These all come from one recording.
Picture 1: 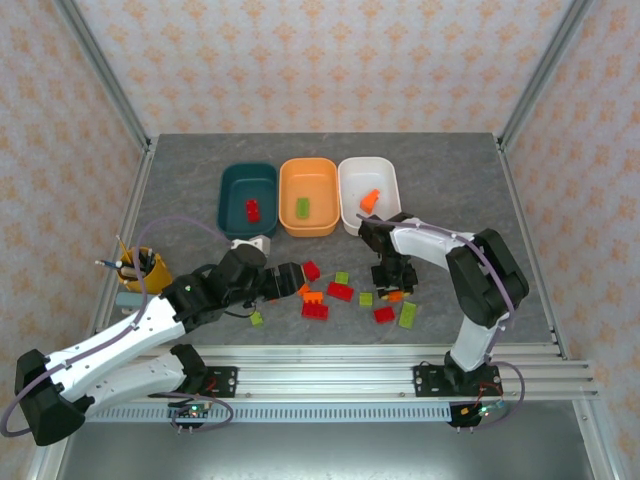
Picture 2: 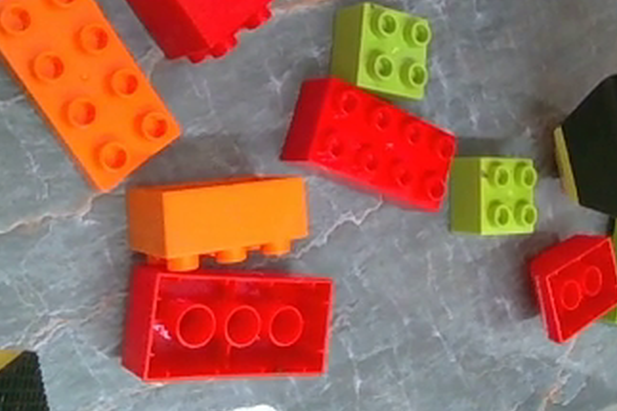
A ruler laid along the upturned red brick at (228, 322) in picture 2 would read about 6.7 cm.
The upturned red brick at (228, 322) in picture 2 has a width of 3.2 cm.
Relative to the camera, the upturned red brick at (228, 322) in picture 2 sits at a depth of 23.6 cm.
